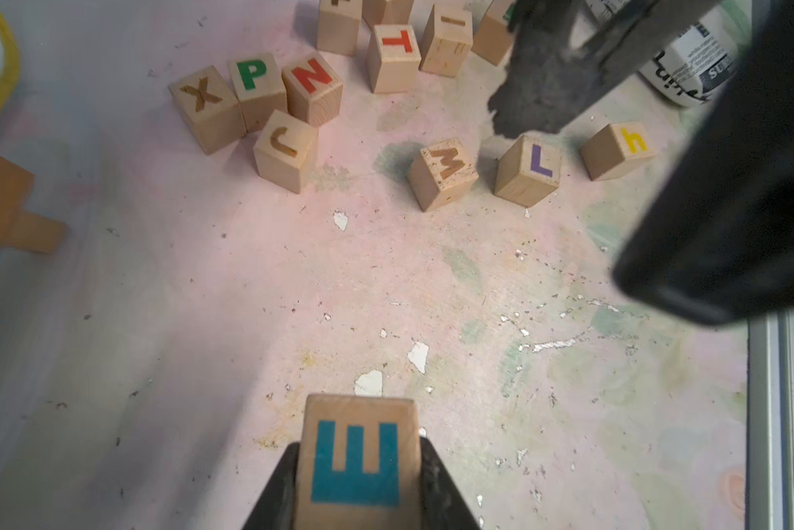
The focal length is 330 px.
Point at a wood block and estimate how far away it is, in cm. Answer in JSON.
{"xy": [359, 447], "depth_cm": 8.1}
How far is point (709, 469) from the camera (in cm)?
20.7
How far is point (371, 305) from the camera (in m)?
0.201
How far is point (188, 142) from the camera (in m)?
0.210
